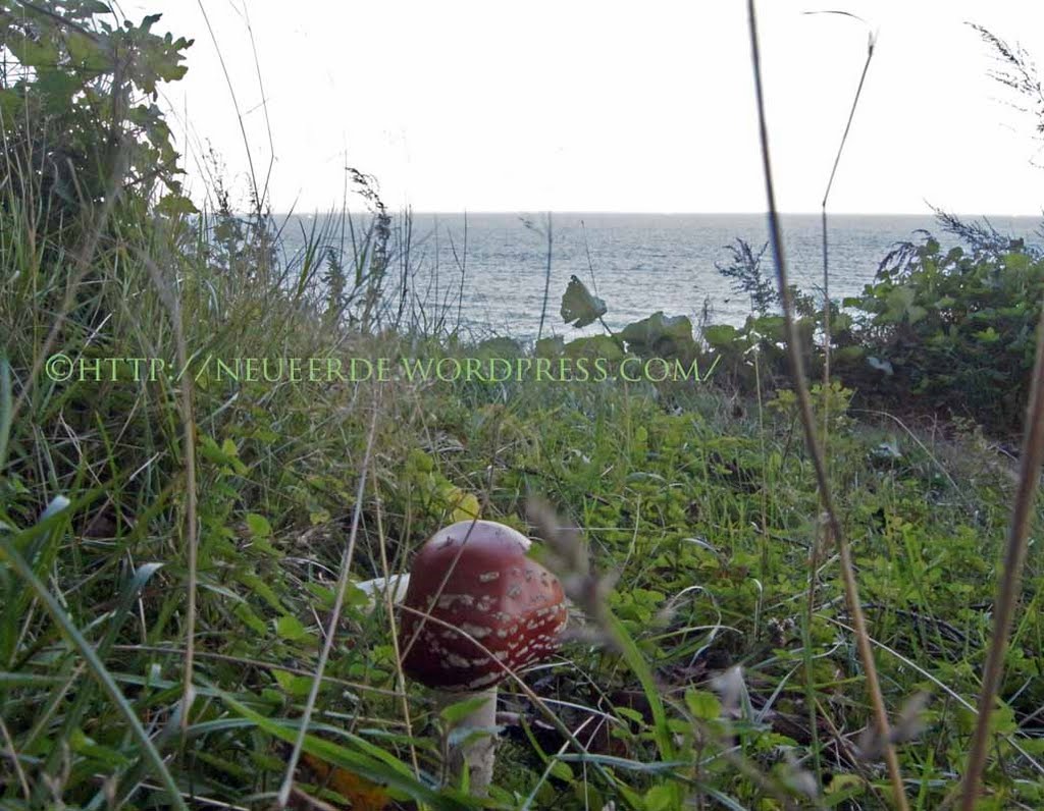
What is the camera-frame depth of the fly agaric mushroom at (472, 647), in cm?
50.6
